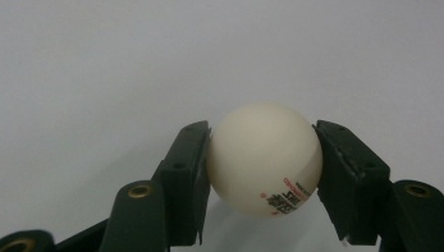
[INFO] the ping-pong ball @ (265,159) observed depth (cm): 7
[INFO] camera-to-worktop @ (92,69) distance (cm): 18
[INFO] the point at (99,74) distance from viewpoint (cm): 18
